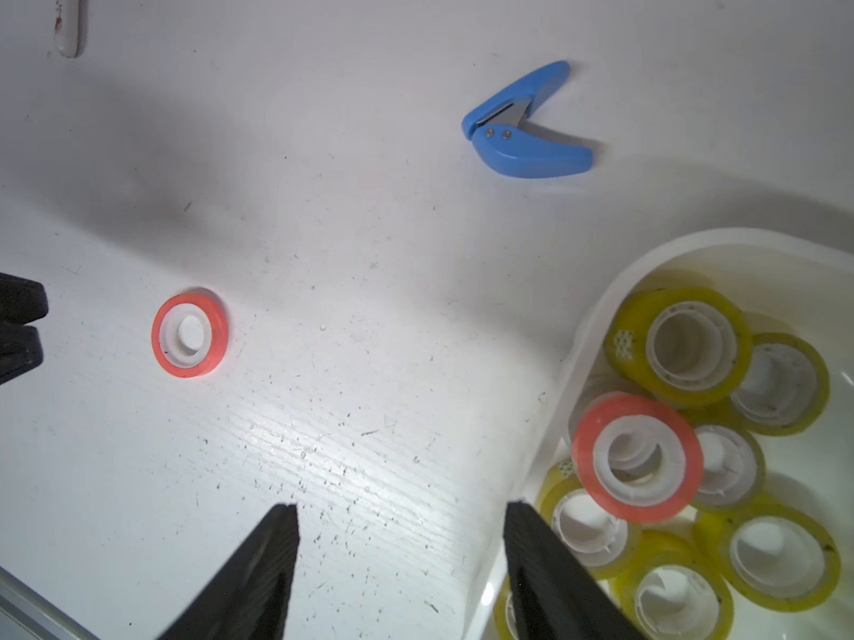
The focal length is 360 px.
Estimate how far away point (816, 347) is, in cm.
17.5
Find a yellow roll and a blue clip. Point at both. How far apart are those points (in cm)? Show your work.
Yellow roll: pixel (768, 548), depth ≈ 18.1 cm
Blue clip: pixel (515, 154), depth ≈ 18.6 cm
Gap across the image ≈ 22.6 cm
Depth gap = 18.6 - 18.1 = 0.5 cm
Distance = √(gap across the image² + depth gap²) = √(22.6² + 0.5²) = 22.6 cm
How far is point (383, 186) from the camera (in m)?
0.221
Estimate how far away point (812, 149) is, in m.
0.184
